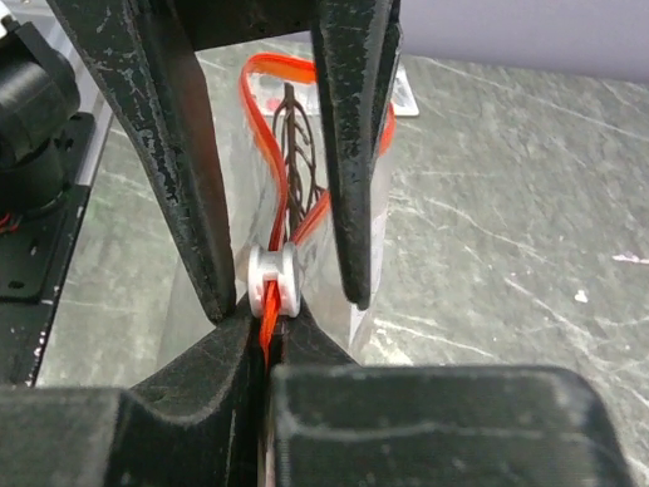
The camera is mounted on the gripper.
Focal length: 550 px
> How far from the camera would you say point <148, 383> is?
Roughly 8.1 cm from the viewpoint.
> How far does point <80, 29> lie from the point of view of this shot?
9.0 cm, roughly.
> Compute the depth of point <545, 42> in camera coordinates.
Close to 67.9 cm.
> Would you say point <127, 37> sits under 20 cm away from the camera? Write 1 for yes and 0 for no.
1
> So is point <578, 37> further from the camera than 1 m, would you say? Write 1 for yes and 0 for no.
0
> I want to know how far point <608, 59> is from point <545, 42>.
~9.5 cm
